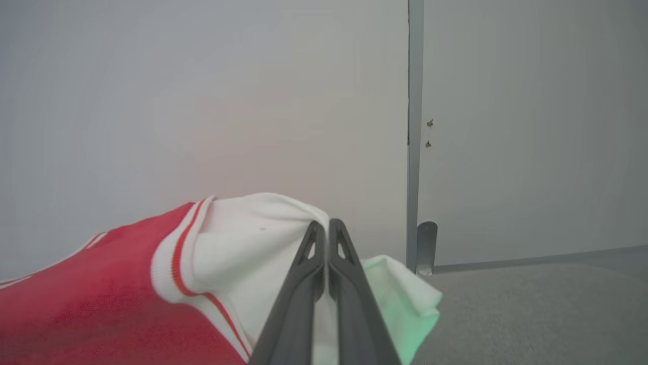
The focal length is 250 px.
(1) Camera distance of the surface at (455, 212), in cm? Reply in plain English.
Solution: The range from the camera to the surface at (455, 212) is 46.8cm.
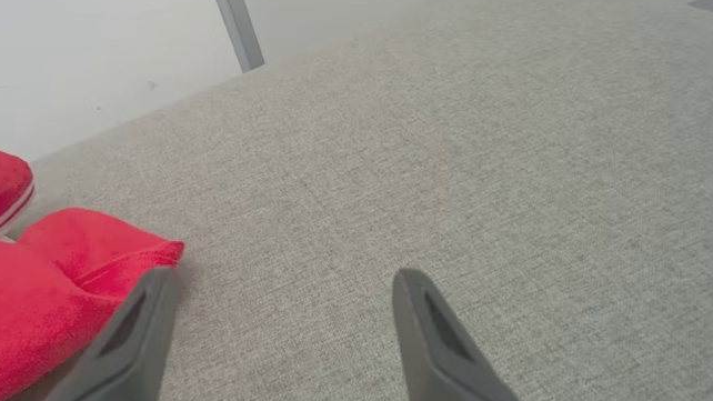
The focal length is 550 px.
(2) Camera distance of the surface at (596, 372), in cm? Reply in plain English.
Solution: The range from the camera to the surface at (596, 372) is 17.2cm.
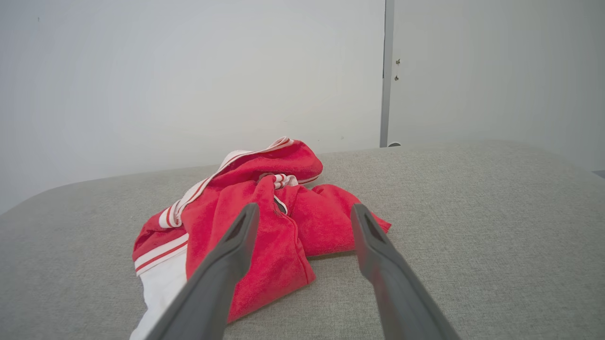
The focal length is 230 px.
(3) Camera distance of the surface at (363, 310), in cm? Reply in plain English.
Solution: The range from the camera to the surface at (363, 310) is 17.8cm.
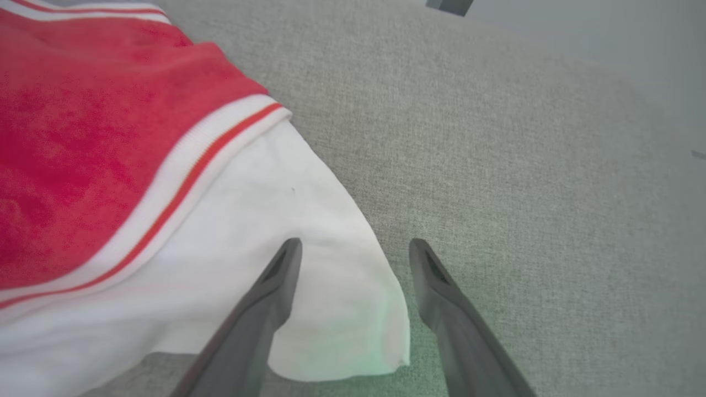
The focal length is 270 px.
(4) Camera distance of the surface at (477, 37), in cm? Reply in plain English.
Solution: The range from the camera to the surface at (477, 37) is 21.3cm.
